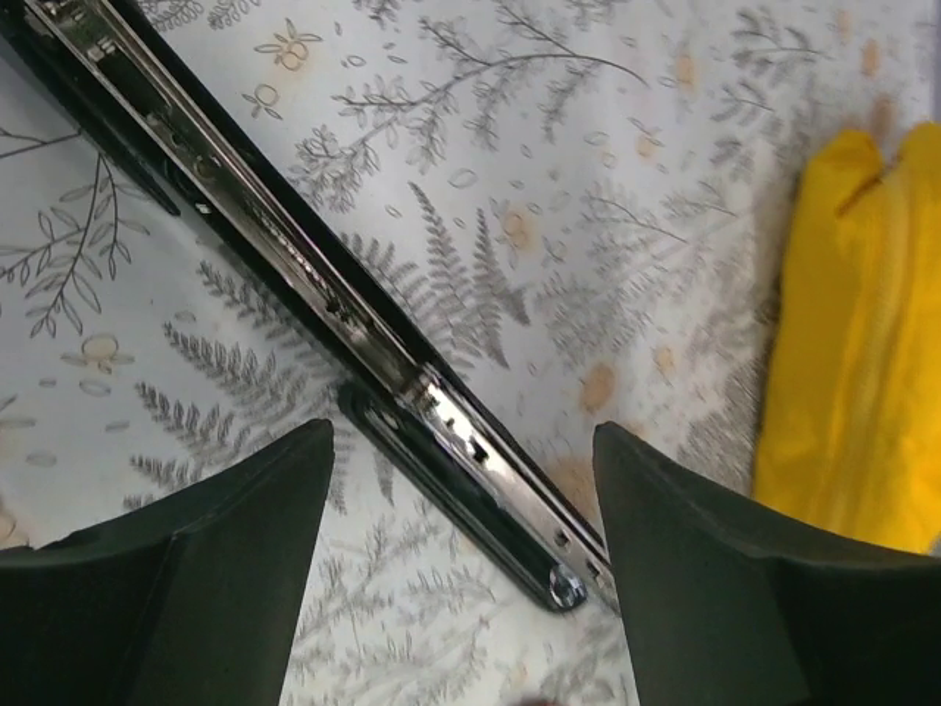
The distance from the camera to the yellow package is 0.28 meters.
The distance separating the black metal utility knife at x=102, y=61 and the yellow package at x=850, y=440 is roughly 0.33 meters.
